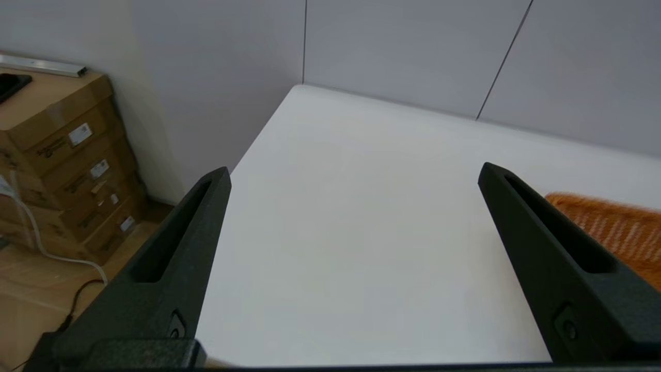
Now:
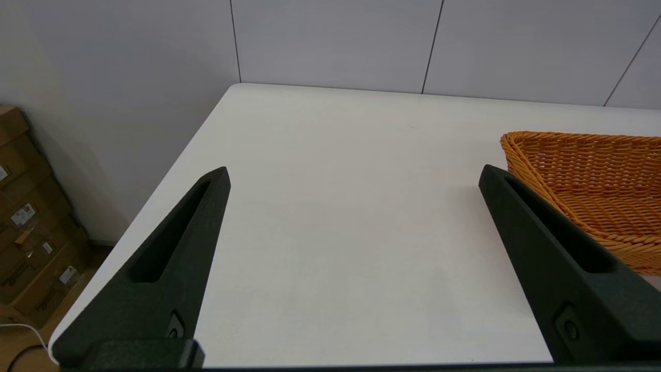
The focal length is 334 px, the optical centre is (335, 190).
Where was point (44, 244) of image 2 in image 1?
[112, 195]
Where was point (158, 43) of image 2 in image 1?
[233, 37]
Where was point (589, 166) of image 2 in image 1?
[633, 236]
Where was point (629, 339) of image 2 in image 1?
on the gripper
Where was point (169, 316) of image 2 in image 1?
on the gripper
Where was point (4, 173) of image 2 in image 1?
[89, 132]
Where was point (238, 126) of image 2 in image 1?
[296, 133]
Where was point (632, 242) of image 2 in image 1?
hidden
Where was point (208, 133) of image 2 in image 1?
[268, 137]
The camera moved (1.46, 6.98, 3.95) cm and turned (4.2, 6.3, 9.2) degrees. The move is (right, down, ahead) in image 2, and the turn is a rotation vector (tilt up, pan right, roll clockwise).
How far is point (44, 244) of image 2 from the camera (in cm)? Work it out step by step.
Match in image 1: (112, 195)
Lens distortion: small
Corrected for the turn = (112, 195) rotated by (-4.2, -6.3, -9.2) degrees = (59, 263)
Disparity in y = 263 - 244 = 19 px
Pixels from centre = 263 - 190 = 73 px
Depth = (focal length × move down - pixels from centre × move ahead) / disparity = (334 × 6.98 - 73 × 3.95) / 19 = (2331.32 - 288.35) / 19 = 2042.97 / 19 = 107.5 cm
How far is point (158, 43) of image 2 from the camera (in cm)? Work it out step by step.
Match in image 1: (233, 37)
Lens distortion: small
Corrected for the turn = (233, 37) rotated by (-4.2, -6.3, -9.2) degrees = (173, 81)
Disparity in y = 81 - 43 = 38 px
Pixels from centre = 81 - 190 = -109 px
Depth = (focal length × move down - pixels from centre × move ahead) / disparity = (334 × 6.98 - (-109) × 3.95) / 38 = (2331.32 - (-430.55)) / 38 = 2761.87 / 38 = 72.7 cm
